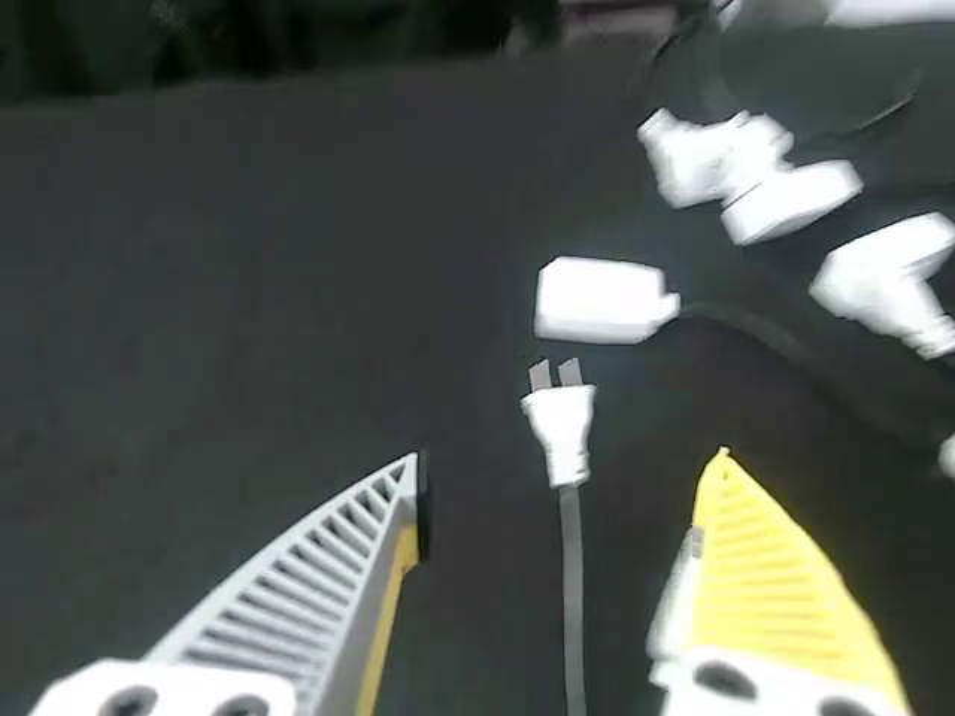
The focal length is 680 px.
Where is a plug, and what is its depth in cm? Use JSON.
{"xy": [563, 425], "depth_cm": 26.3}
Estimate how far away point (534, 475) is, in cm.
25.6
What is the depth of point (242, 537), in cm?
25.0
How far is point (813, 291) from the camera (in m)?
0.291
